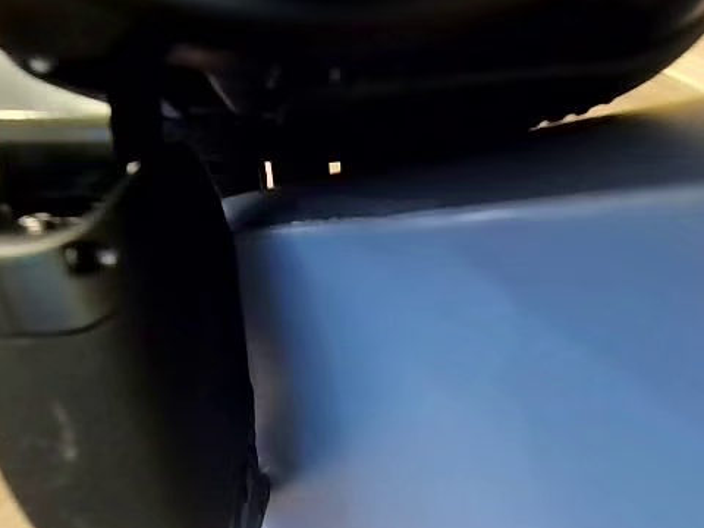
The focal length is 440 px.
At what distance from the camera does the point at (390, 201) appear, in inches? roughly 3.0 inches
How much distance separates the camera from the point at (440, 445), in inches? roughly 3.4 inches
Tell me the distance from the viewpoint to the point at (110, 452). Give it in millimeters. roughly 59 millimeters
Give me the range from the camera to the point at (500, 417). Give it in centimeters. roughly 7.9 centimeters
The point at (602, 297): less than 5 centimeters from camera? nope
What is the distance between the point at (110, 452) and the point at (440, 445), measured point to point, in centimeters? roughly 5.9 centimeters
